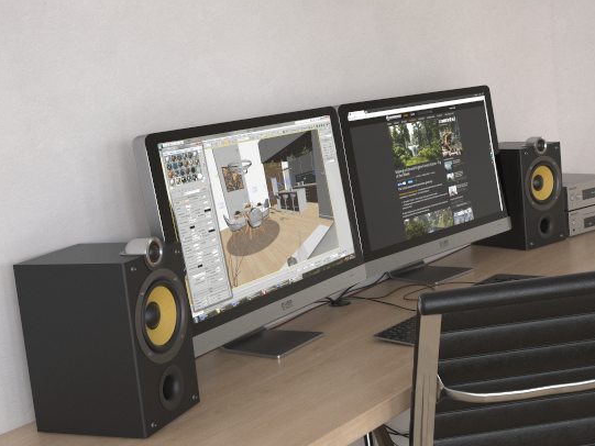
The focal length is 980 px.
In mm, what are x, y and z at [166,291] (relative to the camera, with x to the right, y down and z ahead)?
(-246, 130, 1858)

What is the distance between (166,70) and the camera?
2.20 metres

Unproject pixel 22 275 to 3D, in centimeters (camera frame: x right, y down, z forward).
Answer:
(-50, 10, 182)

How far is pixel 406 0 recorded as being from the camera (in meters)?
2.94

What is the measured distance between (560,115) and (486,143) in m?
0.91

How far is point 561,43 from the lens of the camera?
3715 mm

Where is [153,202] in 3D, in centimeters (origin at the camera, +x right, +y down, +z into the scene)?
(-29, -4, 196)

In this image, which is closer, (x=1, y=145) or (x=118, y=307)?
(x=118, y=307)

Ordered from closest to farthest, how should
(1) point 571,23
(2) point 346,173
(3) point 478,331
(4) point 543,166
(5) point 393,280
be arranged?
(3) point 478,331 → (2) point 346,173 → (5) point 393,280 → (4) point 543,166 → (1) point 571,23

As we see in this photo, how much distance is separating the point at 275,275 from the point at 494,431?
2.17 feet

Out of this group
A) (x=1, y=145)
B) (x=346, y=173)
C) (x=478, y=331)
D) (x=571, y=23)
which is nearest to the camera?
(x=478, y=331)

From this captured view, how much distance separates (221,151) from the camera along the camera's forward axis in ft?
6.99

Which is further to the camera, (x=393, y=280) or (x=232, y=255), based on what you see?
(x=393, y=280)

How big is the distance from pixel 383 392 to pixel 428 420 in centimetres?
15

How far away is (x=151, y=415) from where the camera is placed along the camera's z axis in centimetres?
179

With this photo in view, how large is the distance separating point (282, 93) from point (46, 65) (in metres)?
0.71

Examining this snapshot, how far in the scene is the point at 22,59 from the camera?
6.28ft

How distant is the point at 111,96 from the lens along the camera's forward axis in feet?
6.83

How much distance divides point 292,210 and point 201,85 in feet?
1.18

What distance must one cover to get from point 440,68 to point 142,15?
124 cm

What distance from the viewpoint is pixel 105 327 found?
1.77 meters

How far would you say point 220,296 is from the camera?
2.08 m

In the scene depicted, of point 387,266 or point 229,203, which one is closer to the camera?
point 229,203
